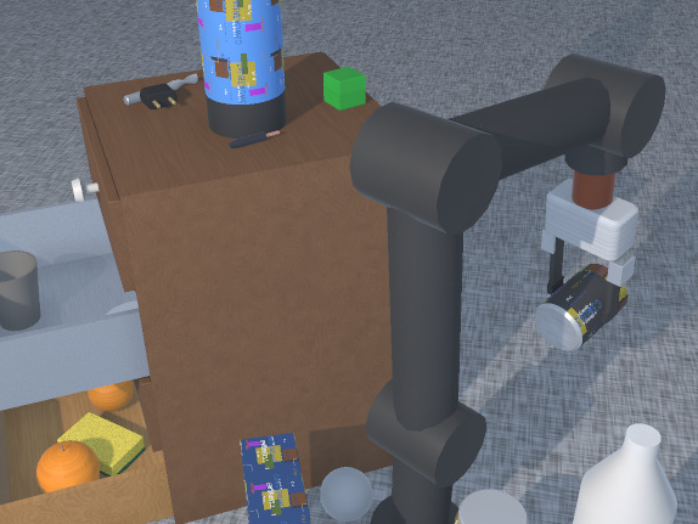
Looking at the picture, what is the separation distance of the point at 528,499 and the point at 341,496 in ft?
0.834

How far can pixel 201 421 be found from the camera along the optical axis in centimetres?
102.2

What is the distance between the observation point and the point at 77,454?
3.584 ft

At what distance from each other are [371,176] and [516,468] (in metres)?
0.591

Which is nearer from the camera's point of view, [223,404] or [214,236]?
[214,236]

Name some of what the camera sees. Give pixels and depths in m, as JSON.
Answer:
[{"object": "cup", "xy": [12, 296], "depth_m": 1.003}, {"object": "plug", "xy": [158, 96], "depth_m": 1.007}]

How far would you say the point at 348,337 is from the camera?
3.404ft

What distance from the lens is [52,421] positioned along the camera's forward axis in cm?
124.3

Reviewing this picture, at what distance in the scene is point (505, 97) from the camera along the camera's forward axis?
2.253 metres

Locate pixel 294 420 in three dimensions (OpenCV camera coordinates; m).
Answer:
(-0.068, 0.197, 1.077)

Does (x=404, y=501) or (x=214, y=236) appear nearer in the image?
(x=214, y=236)

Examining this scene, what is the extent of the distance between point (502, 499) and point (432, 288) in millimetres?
294

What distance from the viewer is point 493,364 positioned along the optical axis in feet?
4.488

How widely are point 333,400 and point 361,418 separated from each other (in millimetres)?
58

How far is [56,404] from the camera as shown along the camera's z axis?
127.4 cm

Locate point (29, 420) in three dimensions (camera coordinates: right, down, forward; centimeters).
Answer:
(-46.7, 23.2, 124.5)

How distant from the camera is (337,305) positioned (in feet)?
3.300
